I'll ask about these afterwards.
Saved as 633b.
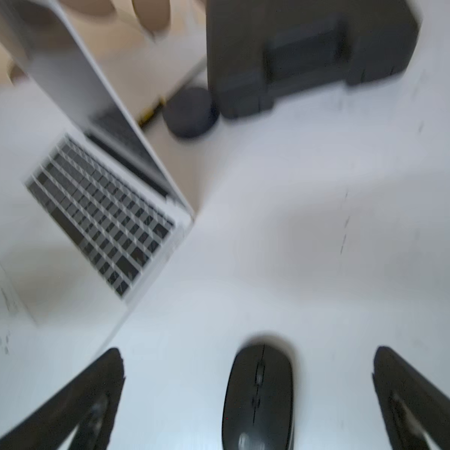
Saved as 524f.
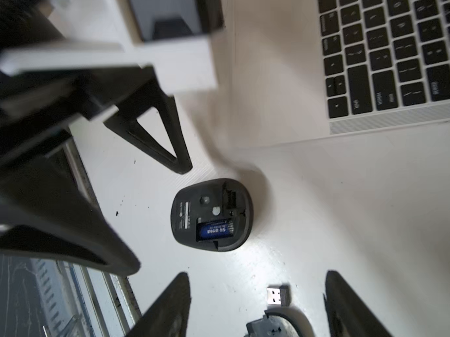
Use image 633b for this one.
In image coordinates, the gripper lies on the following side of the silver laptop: right.
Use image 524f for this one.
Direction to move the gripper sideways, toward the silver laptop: right.
